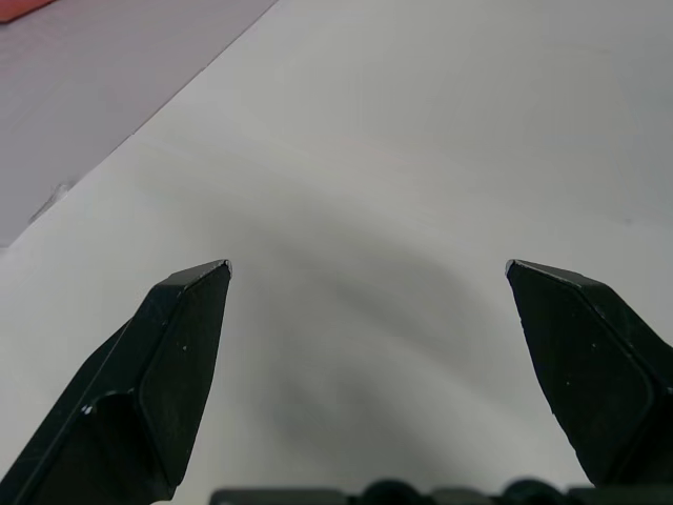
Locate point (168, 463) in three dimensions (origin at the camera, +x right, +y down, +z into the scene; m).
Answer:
(-0.027, 0.034, 0.067)

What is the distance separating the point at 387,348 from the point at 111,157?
0.232 m

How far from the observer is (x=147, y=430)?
0.199ft

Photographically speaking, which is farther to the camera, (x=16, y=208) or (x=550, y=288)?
(x=16, y=208)

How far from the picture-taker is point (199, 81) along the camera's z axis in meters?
0.288

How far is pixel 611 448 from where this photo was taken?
0.216ft

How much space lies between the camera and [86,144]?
0.952ft

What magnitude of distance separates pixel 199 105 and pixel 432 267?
0.197 metres

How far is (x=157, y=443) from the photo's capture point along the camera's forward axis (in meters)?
0.063

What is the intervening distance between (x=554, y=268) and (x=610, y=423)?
3.5cm

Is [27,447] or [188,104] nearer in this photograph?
[27,447]

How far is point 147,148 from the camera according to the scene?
27.0 cm

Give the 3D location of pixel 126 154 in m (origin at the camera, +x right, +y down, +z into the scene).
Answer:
(-0.139, -0.066, 0.274)

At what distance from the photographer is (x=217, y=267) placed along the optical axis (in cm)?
9.6

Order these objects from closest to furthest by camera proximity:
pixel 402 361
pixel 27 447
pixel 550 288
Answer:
pixel 27 447 < pixel 550 288 < pixel 402 361

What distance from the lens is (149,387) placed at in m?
0.061

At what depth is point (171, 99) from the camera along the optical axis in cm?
28.7

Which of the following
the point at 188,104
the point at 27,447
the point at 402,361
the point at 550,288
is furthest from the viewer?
the point at 188,104

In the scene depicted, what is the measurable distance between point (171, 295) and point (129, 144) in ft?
0.806

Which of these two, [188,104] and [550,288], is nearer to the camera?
[550,288]

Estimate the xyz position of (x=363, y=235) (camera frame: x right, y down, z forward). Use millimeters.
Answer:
(13, -9, 192)

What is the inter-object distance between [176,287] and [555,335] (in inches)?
2.89
